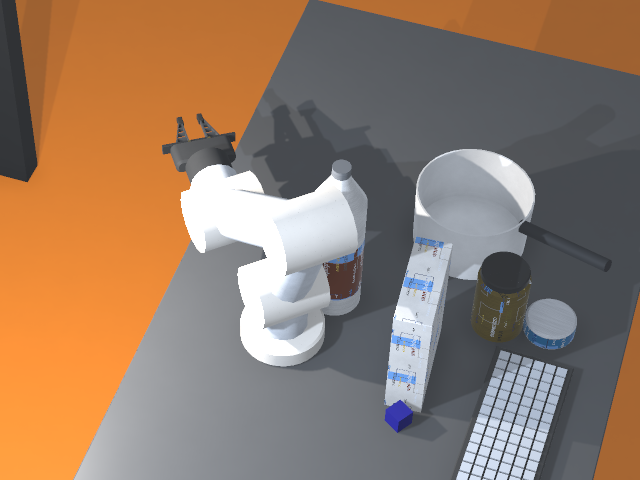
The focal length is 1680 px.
Range to the spot at (444, 261) in feet?
Answer: 8.4 ft
What's the distance from my viewpoint to the cube at pixel (398, 416) in feet?
Answer: 8.6 ft
What is the direct line distance between the cube at pixel (398, 416) and the jar at pixel (501, 296) in feet?
Answer: 0.8 ft
At what distance from the camera does the jar at pixel (501, 296) appear in feet?
Answer: 8.7 ft
